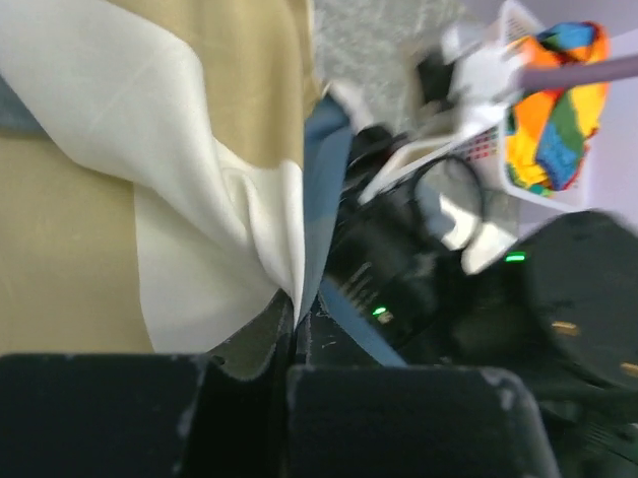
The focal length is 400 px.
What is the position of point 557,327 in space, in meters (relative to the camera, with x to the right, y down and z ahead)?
(0.069, 0.026, 0.115)

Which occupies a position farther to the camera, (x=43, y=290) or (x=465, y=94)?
(x=43, y=290)

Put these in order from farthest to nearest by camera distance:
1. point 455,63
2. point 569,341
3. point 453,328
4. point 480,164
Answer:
point 480,164, point 453,328, point 455,63, point 569,341

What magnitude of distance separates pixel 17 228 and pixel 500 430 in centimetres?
22.3

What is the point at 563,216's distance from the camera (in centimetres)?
12.9

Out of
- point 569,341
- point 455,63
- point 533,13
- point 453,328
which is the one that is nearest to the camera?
point 569,341

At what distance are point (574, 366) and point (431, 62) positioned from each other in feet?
0.380

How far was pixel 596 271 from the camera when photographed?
0.122 metres

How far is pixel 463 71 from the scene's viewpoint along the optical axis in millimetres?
146

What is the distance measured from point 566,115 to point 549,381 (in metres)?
0.592

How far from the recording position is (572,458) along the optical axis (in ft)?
0.554

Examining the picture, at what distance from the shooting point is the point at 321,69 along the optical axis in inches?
17.56

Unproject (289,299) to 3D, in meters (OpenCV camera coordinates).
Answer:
(-0.009, 0.019, 0.122)

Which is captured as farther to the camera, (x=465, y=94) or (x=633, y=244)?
(x=465, y=94)

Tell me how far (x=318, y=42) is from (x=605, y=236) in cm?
39.6

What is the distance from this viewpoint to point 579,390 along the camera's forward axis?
0.124 metres

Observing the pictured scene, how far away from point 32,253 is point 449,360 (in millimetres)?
202

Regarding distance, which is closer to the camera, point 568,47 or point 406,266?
point 406,266

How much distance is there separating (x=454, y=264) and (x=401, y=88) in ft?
1.346

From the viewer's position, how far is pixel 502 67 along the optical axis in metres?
0.156

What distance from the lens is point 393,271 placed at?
0.188 m

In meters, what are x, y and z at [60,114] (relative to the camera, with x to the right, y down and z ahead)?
(-0.112, -0.054, 0.171)

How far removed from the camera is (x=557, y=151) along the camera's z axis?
59.5 centimetres
